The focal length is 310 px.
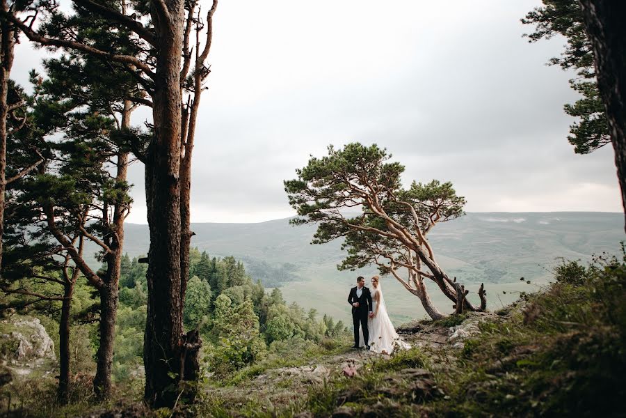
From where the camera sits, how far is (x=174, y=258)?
4688 millimetres

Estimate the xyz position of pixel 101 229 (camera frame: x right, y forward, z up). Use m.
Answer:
(-7.11, 10.48, -0.69)

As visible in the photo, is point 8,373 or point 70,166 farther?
point 70,166

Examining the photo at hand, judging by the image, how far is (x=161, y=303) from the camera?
452 centimetres

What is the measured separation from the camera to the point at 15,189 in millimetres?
9703

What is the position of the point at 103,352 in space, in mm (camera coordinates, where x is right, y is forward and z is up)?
(-6576, 9828, -4497)

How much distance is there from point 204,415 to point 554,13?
45.9 feet

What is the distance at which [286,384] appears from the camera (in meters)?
5.96

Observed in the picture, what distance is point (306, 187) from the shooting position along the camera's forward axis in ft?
49.0

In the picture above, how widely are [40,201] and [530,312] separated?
11621 millimetres

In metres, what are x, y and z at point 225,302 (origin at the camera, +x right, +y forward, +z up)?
(-18.67, 66.81, -19.86)

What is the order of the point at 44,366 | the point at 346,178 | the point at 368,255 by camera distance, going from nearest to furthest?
the point at 346,178
the point at 368,255
the point at 44,366

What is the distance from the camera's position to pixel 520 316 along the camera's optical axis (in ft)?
14.9

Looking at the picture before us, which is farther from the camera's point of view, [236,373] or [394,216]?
[394,216]

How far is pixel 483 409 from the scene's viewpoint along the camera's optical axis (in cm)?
254

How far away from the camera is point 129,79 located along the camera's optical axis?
7148mm

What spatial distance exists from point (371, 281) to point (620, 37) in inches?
322

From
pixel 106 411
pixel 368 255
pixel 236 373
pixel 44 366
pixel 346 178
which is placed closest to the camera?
pixel 106 411

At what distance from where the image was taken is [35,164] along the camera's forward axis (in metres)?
9.32

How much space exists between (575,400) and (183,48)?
758cm

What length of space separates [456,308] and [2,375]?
13.5 metres

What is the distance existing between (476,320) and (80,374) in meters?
23.6

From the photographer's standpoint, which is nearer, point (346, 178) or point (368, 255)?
point (346, 178)
